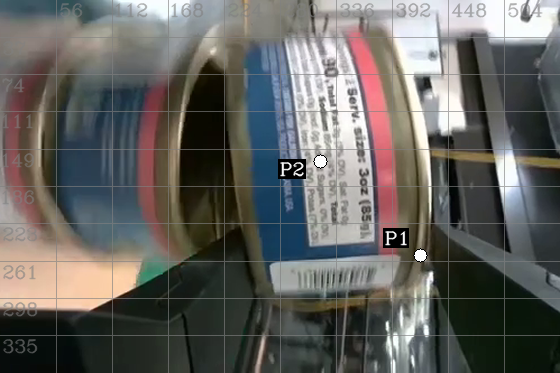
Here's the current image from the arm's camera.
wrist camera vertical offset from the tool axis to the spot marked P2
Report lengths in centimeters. About 2.9 cm up.
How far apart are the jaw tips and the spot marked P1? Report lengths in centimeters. Close to 2.6 cm.
